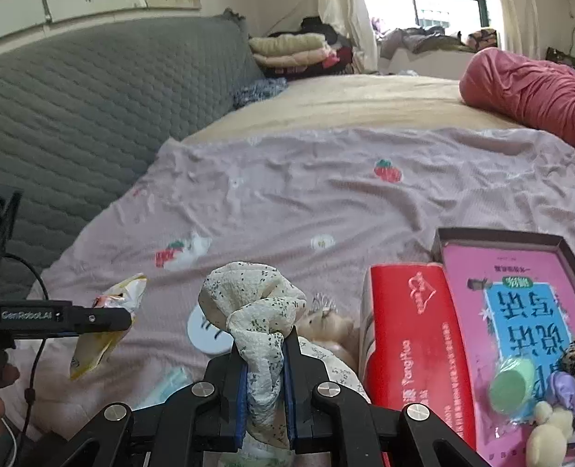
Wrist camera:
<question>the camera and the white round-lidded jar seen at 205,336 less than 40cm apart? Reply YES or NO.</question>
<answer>YES</answer>
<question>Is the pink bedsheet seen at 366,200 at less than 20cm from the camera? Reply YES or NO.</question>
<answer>NO</answer>
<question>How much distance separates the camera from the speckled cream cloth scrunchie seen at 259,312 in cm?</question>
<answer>Close to 10.5cm.</answer>
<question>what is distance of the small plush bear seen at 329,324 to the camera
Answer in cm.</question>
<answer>Maybe 25.5cm.</answer>
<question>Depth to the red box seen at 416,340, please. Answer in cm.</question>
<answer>About 16.7cm from the camera.</answer>
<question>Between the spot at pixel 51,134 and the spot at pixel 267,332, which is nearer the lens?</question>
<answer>Pretty sure it's the spot at pixel 267,332.</answer>
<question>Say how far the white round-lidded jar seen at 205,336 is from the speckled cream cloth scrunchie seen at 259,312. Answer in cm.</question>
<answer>11.0cm</answer>
